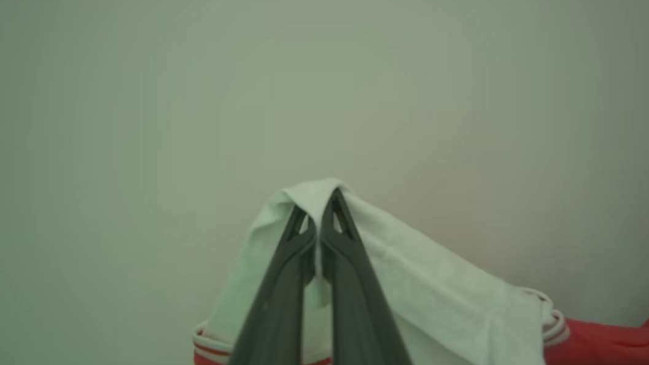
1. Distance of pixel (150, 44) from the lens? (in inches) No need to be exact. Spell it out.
ten inches
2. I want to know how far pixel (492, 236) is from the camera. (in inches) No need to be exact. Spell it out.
fourteen inches
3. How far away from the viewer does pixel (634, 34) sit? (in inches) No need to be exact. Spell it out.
sixteen inches
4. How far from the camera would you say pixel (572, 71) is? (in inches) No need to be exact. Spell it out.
fourteen inches
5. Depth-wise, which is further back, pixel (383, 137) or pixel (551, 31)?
pixel (551, 31)
